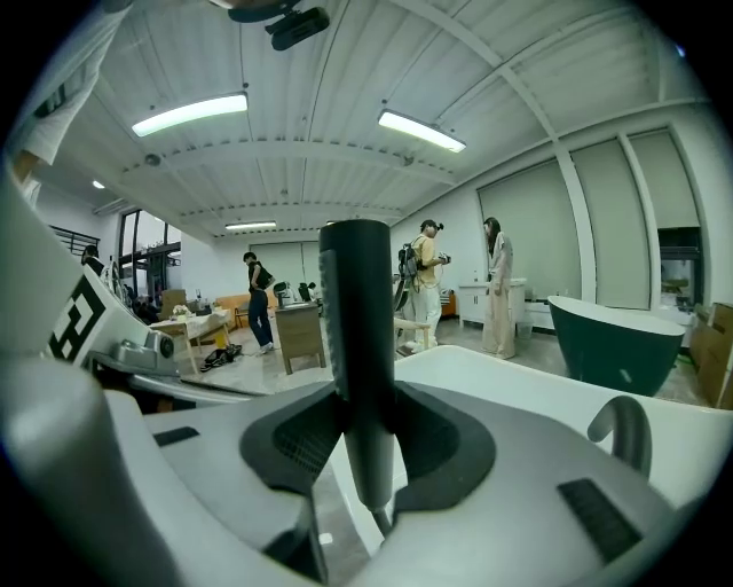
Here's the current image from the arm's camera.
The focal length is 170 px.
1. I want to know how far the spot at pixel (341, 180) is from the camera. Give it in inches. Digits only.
113.7
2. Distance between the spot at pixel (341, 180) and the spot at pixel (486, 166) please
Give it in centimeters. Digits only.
258.8
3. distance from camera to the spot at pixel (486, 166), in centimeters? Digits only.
220.3
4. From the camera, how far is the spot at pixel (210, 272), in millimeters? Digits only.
3884
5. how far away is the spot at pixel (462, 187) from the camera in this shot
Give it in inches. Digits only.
116.7
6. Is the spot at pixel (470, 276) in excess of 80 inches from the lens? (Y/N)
Y.
